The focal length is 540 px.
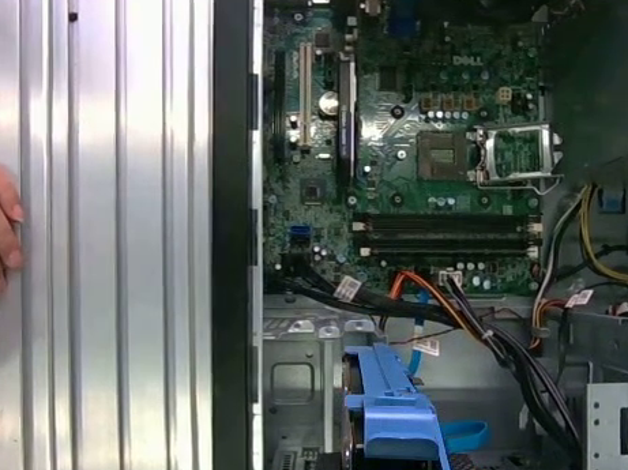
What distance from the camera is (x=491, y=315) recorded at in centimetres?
46.1

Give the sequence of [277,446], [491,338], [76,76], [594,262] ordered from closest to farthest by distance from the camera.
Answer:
1. [491,338]
2. [594,262]
3. [277,446]
4. [76,76]

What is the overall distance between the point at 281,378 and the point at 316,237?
12.6 centimetres

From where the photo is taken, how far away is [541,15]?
1.476 ft

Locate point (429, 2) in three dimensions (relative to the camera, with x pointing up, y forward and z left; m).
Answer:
(0.170, 0.400, -0.085)

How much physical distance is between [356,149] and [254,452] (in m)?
0.254

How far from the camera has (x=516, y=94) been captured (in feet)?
1.513

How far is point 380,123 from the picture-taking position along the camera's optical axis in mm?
468

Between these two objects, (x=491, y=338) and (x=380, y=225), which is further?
(x=380, y=225)

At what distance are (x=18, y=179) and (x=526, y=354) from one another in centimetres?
44.4

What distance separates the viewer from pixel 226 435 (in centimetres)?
29.2

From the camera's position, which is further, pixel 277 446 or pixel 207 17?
pixel 207 17

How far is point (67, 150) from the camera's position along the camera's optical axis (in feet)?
1.599

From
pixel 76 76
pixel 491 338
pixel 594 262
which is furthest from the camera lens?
pixel 76 76

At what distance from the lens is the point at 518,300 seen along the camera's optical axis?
1.515ft

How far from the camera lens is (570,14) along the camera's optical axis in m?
0.421

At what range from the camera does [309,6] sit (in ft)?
1.556

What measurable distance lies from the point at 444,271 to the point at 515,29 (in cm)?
22.5

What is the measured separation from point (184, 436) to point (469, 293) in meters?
0.275

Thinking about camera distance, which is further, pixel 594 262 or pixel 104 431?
pixel 104 431

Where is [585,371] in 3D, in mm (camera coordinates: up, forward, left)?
(-97, 366, -194)

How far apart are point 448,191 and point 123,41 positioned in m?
0.312

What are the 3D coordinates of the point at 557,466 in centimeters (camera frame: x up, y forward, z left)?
(-19.4, 42.4, -20.4)
